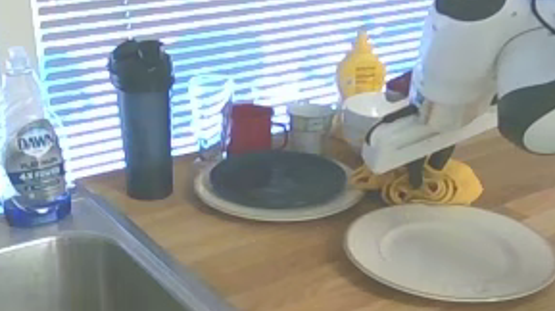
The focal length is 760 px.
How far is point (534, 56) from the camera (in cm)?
79.0
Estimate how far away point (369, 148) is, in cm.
95.9
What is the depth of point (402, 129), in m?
0.929
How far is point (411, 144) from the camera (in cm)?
95.8
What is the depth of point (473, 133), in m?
0.992
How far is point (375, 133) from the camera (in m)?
0.930
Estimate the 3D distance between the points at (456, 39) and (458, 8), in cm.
3.1
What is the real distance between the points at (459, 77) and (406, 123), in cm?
10.8
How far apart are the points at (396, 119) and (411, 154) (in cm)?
7.4
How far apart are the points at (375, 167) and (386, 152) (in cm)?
2.9
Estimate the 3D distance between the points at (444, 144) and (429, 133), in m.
0.046
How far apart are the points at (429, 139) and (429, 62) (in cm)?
14.2
